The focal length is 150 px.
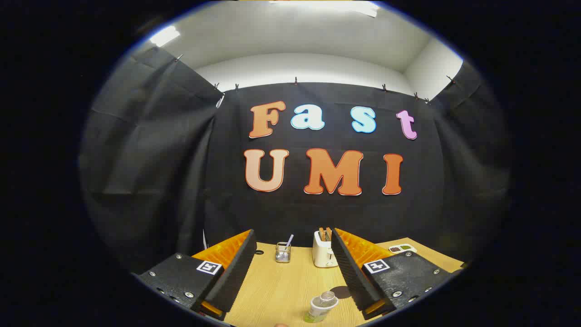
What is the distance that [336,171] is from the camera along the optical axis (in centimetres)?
84.0

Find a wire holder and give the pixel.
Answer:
(283, 253)

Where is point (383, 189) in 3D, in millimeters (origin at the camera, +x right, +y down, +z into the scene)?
(549, 141, 802)

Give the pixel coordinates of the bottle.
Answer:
(321, 307)

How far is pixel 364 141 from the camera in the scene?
85.9 centimetres

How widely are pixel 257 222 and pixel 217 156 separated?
22.42 inches

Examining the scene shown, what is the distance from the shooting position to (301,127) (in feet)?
2.989

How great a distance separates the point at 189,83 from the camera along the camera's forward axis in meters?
0.709

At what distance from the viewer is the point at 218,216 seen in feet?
2.840

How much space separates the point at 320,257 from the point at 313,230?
0.293 meters

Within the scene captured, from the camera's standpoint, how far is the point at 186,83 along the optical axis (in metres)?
0.675

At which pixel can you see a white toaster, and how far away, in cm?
[323, 254], 50.7 cm

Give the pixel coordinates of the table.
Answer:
(277, 290)

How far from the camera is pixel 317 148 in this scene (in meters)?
0.877

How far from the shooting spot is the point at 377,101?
0.901 m

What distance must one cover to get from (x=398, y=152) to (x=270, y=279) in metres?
1.094

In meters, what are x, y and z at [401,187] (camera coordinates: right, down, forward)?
(0.705, 0.139, 0.791)

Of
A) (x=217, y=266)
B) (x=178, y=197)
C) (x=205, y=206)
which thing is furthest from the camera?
(x=205, y=206)

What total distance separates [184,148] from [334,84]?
1.198 metres

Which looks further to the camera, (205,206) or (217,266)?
(205,206)

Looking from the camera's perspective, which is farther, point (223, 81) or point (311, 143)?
point (223, 81)

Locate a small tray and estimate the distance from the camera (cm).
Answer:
[402, 248], 56.4 cm
